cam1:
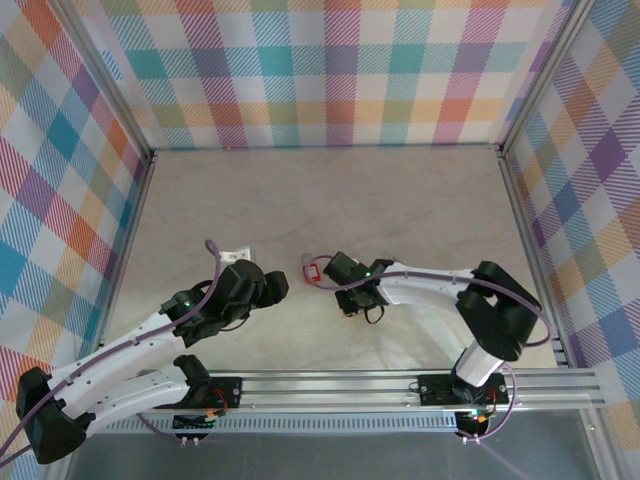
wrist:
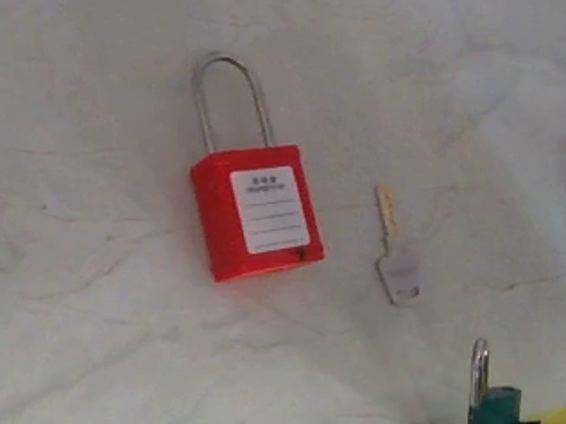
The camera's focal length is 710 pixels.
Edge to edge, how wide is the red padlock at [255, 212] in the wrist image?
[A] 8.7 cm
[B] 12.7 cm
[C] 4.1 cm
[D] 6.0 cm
C

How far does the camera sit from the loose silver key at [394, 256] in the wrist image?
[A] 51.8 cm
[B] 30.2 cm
B

